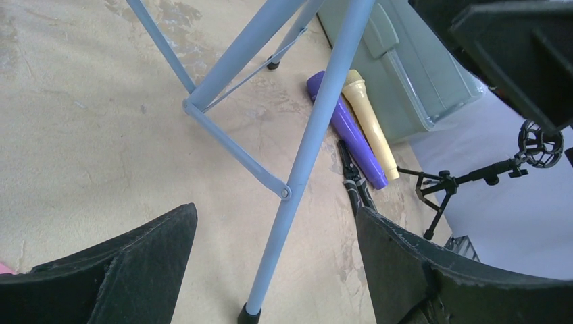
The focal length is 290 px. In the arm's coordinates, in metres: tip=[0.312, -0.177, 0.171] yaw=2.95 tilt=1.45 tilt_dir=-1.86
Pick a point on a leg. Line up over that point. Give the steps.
Leg: pixel (346, 54)
Where the gripper would land: (165, 269)
Offset right in the picture ≈ 0.012 m
Offset up in the picture ≈ 0.086 m
Picture right, in the arm's axes = (cos(yaw), sin(yaw)) = (cos(2.95), sin(2.95)) = (-0.982, 0.190)
Picture up, in the arm's axes = (-sin(yaw), cos(yaw)) = (-0.190, -0.982)
Move = offset right × picture right + offset up × picture up = 0.012 × (-0.982, 0.190) + 0.086 × (-0.190, -0.982) = (-0.028, -0.082) m
Goal = tip + move = (0.312, -0.177) + (-0.028, -0.082) = (0.284, -0.259) m
Length of the move = √((-0.028)² + (-0.082)²) = 0.087 m
Already lined up (within 0.02 m)? 0.087 ≥ 0.02, so no
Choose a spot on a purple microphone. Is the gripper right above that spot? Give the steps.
Purple microphone: pixel (342, 123)
Where the gripper would land: (165, 269)
Offset right in the picture ≈ 0.232 m
Offset up in the picture ≈ 0.275 m
Picture right, in the arm's axes = (cos(yaw), sin(yaw)) = (cos(2.95), sin(2.95)) = (-0.982, 0.190)
Picture up, in the arm's axes = (-sin(yaw), cos(yaw)) = (-0.190, -0.982)
Move = offset right × picture right + offset up × picture up = 0.232 × (-0.982, 0.190) + 0.275 × (-0.190, -0.982) = (-0.280, -0.226) m
Goal = tip + move = (0.312, -0.177) + (-0.280, -0.226) = (0.032, -0.403) m
Length of the move = √((-0.280)² + (-0.226)²) = 0.360 m
Lined up (within 0.02 m)? 0.360 ≥ 0.02, so no
